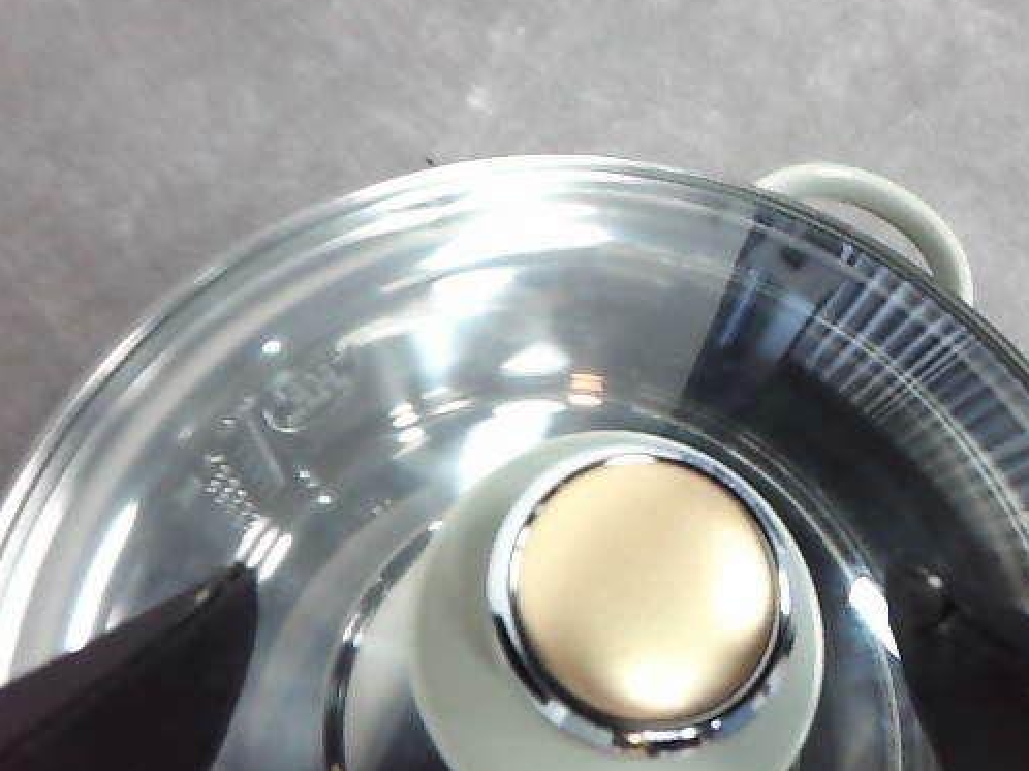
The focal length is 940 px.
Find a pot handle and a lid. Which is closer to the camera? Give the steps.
Pot handle: pixel (817, 180), depth ≈ 27.0 cm
Lid: pixel (306, 420), depth ≈ 23.6 cm
Comparison: 23.6 < 27.0
Closer to the camera: lid
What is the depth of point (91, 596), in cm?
19.1
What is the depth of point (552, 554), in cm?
14.1
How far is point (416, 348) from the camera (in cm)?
24.5
